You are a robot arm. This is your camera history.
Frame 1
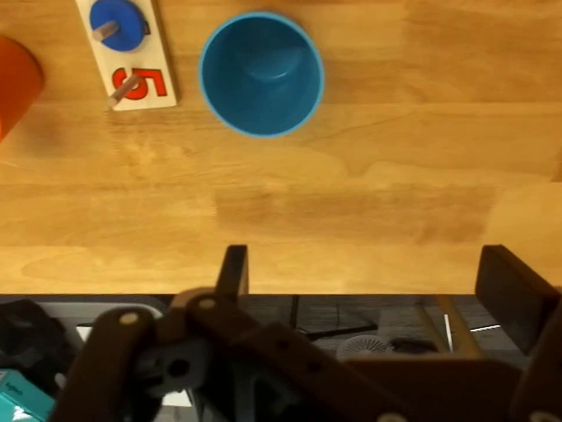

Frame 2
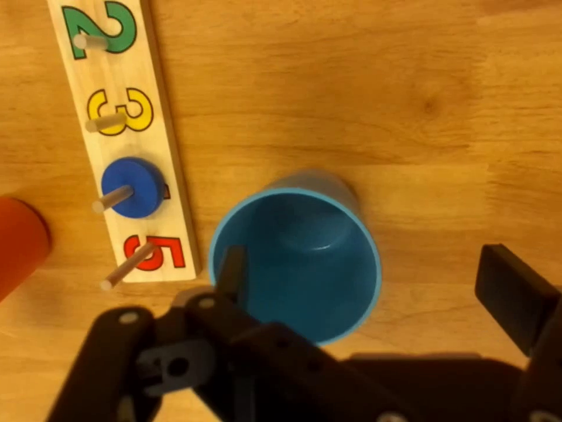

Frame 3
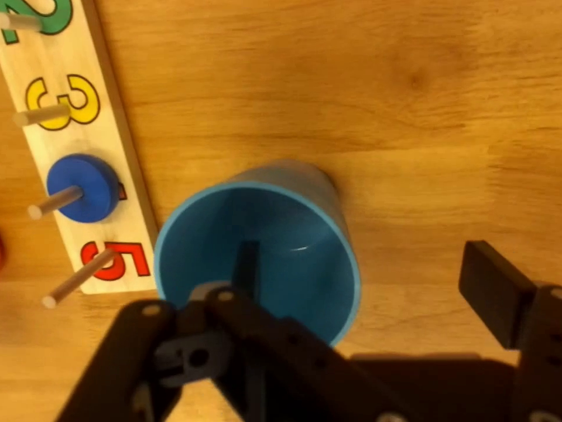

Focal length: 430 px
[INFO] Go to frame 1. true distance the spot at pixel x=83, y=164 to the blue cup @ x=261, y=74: 190mm
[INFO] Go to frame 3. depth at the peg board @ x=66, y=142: 233mm
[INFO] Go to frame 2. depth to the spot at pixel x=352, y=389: 74mm
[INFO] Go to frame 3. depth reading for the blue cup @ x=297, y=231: 239mm
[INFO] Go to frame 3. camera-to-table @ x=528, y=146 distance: 205mm
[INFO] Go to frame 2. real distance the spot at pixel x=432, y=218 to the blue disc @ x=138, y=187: 178mm
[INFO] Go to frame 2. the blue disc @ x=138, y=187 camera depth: 260mm
